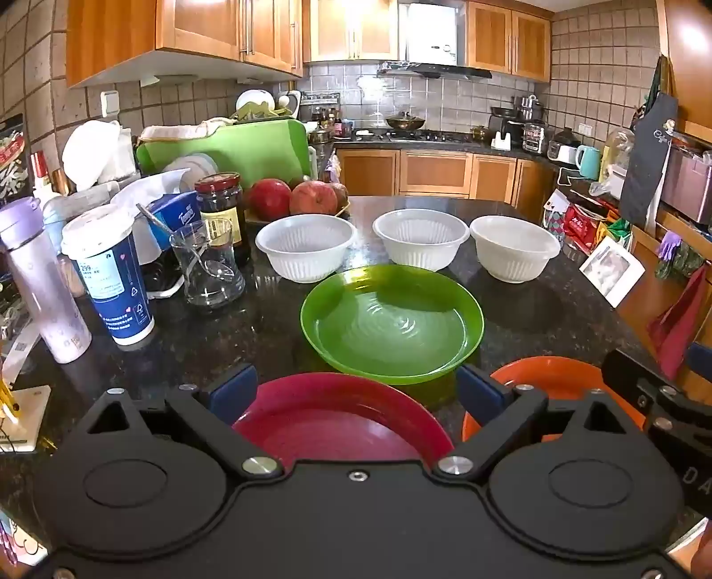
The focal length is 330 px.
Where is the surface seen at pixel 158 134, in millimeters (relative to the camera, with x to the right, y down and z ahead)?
(-452, -354, 592)

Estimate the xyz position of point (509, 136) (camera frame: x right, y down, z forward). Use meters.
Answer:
(1.286, -1.314, 2.403)

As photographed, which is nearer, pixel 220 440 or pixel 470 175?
pixel 220 440

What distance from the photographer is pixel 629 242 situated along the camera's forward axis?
1.26 metres

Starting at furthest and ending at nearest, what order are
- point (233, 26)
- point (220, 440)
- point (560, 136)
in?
point (560, 136) → point (233, 26) → point (220, 440)

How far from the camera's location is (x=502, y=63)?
2.15 meters

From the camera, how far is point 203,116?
4.645 ft

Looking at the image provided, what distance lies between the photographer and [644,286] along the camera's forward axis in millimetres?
1167

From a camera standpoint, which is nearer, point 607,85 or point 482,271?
point 482,271

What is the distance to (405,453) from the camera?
22.1 centimetres

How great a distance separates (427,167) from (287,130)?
212.6 centimetres

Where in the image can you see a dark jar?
[221, 209]

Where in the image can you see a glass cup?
(207, 267)

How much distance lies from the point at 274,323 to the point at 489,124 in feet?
10.45

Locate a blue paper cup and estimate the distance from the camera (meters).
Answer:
[111, 276], 0.269 meters

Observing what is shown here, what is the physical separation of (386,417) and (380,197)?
0.56 meters

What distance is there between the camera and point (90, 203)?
35.0 cm

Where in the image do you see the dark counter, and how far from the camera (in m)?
[556,312], 0.364 m

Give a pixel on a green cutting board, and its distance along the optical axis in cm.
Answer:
(232,149), 63.2 cm

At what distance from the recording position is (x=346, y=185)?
8.490 feet

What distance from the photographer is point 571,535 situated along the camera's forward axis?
0.113 feet

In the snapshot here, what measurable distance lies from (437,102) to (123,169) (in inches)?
117.10

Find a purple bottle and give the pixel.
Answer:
(40,276)
